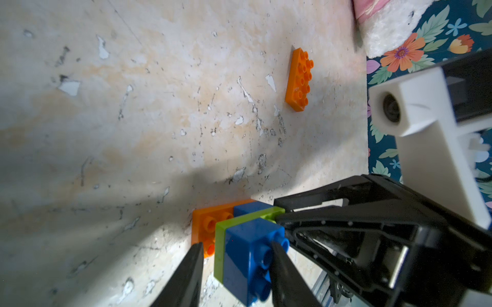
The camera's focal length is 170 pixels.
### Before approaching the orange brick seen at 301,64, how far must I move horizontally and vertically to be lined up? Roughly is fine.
71 mm right, 86 mm up

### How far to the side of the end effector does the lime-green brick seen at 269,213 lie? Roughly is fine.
22 mm right

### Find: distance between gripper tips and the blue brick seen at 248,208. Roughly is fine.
about 35 mm

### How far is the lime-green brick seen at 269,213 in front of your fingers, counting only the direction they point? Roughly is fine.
about 28 mm

